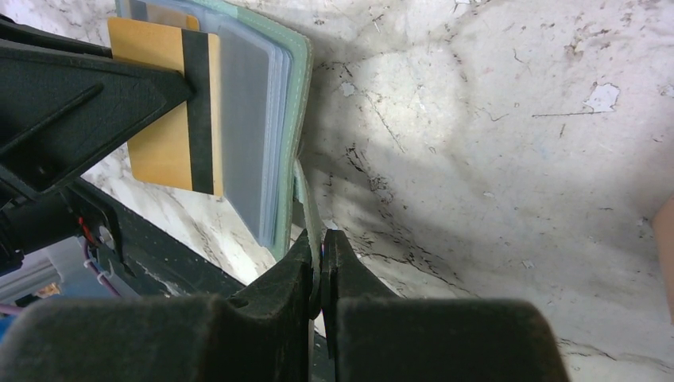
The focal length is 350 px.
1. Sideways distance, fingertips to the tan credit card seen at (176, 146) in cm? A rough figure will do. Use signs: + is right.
-8
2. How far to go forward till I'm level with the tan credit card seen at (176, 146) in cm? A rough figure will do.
5
